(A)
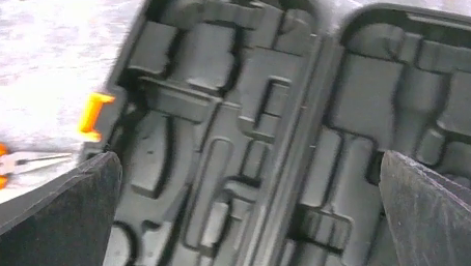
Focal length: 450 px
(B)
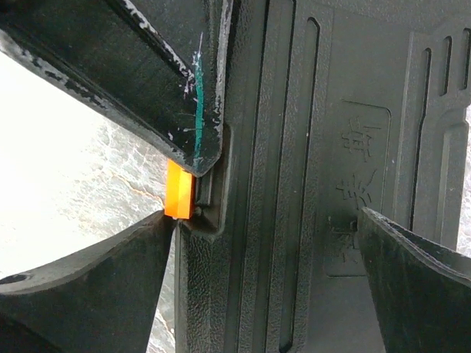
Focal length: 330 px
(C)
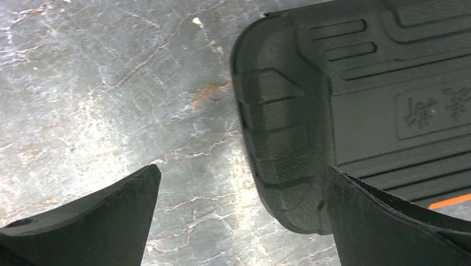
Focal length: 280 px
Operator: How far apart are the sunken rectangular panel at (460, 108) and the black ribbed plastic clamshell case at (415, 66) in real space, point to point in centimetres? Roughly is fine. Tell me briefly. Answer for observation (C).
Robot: The distance is about 4 centimeters.
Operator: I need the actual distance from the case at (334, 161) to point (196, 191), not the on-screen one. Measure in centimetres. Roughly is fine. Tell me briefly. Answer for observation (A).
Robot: Close to 10 centimeters.
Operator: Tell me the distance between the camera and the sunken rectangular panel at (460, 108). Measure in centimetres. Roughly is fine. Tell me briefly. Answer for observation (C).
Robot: Its depth is about 16 centimeters.
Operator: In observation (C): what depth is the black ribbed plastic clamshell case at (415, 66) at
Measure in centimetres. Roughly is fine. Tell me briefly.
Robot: Maybe 15 centimeters.
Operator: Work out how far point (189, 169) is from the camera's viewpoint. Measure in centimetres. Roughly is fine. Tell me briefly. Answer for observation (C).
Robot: Depth: 22 centimeters.
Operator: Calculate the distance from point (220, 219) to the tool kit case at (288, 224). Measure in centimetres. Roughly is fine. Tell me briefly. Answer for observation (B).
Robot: approx 3 centimeters
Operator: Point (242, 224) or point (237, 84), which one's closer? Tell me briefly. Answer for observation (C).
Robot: Pretty sure it's point (237, 84).
